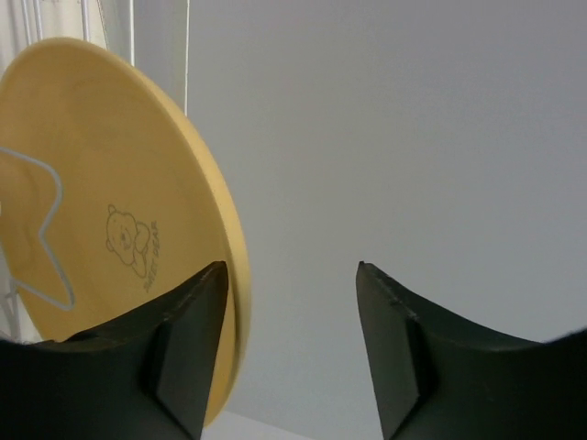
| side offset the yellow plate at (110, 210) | Left 4 inches. |
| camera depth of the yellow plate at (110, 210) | 7 inches. |
